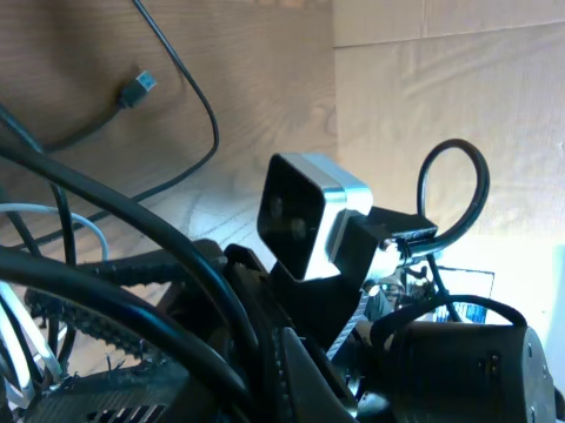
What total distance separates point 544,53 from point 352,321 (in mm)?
731

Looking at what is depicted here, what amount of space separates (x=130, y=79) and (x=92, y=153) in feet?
0.23

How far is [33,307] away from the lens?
0.14 m

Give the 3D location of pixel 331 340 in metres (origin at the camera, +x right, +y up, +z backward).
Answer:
(0.020, -0.055, -0.165)

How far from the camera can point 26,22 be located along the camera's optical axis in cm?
21.1

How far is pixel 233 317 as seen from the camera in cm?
8.5

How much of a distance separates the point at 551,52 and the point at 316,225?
744 mm

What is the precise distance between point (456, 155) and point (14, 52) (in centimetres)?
75.8

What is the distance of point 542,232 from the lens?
786 mm

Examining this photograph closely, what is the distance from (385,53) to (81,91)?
0.65m

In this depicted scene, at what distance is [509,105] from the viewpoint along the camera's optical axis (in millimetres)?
723

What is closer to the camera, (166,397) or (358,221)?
(166,397)

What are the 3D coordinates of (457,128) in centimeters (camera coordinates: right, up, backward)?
(33.8, 16.2, -76.9)

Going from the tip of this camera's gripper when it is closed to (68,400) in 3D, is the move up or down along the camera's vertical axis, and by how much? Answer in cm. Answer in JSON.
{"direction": "down", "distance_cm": 2.1}

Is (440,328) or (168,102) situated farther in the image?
(168,102)

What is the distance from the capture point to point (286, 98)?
0.59 meters

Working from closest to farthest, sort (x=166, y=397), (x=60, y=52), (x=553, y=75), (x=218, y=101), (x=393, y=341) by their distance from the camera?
(x=166, y=397)
(x=393, y=341)
(x=60, y=52)
(x=218, y=101)
(x=553, y=75)

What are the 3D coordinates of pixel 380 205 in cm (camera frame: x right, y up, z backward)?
(21.9, 1.5, -88.2)

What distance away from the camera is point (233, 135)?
445mm

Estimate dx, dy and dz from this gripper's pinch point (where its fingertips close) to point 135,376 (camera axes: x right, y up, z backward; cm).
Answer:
(-3.5, -1.5, -1.4)

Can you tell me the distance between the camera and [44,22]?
0.22 meters

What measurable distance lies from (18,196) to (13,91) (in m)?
0.06

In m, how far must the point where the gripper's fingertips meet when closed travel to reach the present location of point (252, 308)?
0.06

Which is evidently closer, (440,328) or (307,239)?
(307,239)

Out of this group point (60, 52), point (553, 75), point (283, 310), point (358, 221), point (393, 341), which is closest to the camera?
point (358, 221)

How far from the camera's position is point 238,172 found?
1.513ft

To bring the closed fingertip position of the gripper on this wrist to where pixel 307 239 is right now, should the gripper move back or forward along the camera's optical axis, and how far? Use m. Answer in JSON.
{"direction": "forward", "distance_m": 0.048}
